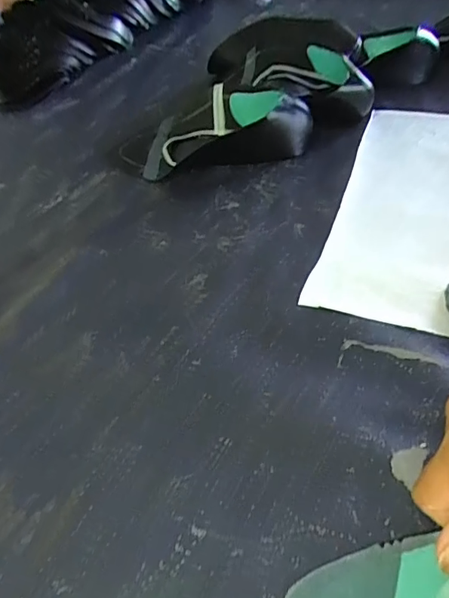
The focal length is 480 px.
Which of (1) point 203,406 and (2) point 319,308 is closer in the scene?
(1) point 203,406

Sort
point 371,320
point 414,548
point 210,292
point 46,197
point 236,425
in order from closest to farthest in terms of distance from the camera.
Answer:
point 414,548
point 236,425
point 371,320
point 210,292
point 46,197

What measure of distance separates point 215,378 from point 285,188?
263 millimetres

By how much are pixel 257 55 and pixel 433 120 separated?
0.251 metres

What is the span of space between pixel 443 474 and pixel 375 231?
260 millimetres

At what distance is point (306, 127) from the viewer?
577 mm

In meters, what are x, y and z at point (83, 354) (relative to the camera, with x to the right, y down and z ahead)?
(-0.113, 0.045, 0.383)

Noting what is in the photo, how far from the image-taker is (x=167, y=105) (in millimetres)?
662

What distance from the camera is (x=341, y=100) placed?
0.594 metres

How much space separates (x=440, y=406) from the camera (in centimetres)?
31.7

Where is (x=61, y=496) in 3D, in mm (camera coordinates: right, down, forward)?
(-103, 125, 302)

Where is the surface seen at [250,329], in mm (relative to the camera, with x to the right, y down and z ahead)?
(21, 25, 389)

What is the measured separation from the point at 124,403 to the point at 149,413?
2.1cm

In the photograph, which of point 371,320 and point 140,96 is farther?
point 140,96

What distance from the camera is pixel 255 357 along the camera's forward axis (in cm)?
36.5

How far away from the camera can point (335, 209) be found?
1.603 feet

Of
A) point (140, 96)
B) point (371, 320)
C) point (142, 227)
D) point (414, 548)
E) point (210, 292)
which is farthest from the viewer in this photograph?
point (140, 96)

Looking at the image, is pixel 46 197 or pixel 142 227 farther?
pixel 46 197

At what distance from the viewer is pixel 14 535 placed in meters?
0.286

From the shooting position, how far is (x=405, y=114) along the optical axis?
24.20 inches

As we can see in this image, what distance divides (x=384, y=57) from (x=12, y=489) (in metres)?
0.658

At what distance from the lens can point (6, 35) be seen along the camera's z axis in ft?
2.677

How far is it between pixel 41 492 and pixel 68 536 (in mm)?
38
